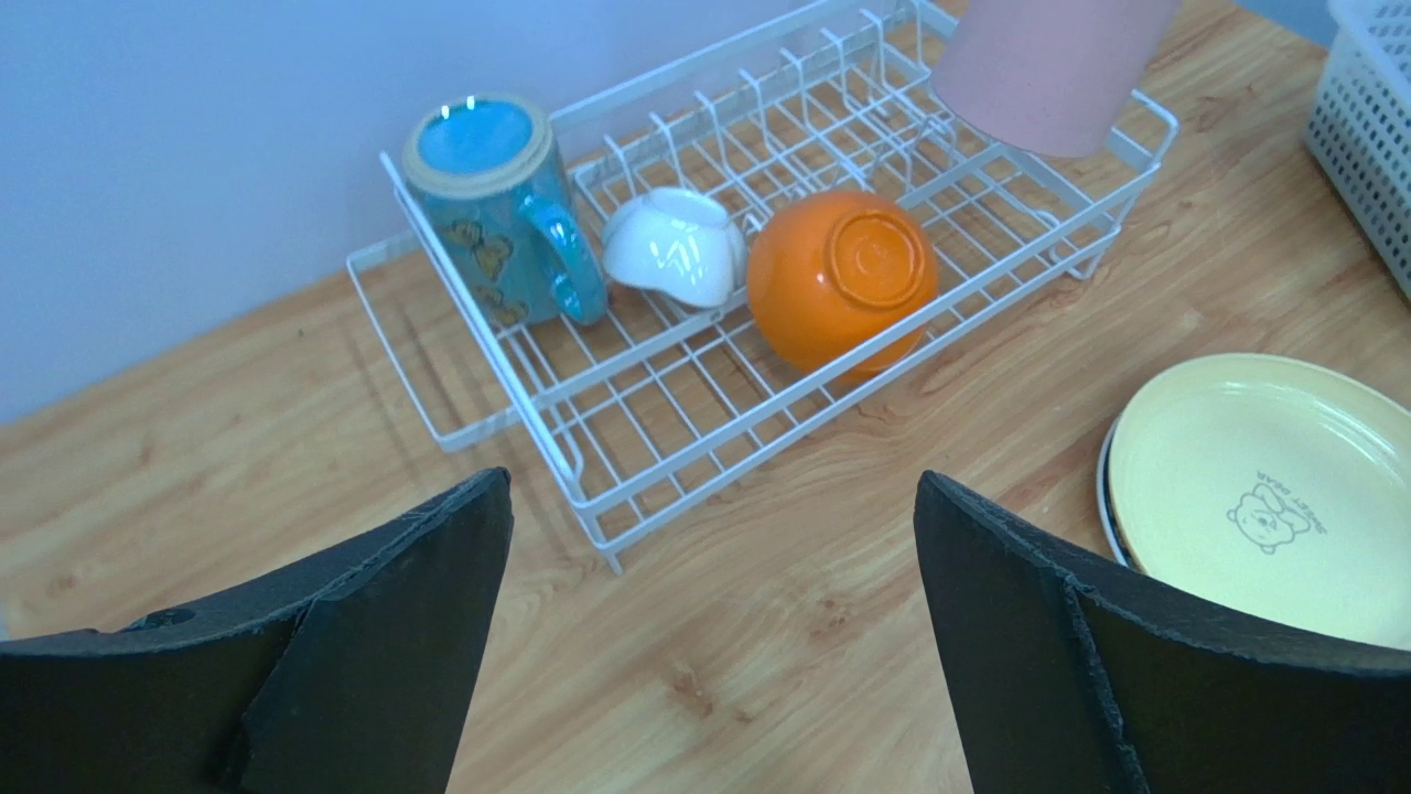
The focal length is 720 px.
### Verify: width of the blue mug > 5.6 centimetres?
Yep

### Please report the distance between the lens and the orange bowl at pixel [844, 274]. Use centimeters.
About 38.6 centimetres

### Please identify which of the small white bowl at pixel [674, 240] and the pink tumbler is nearest the camera.
The pink tumbler

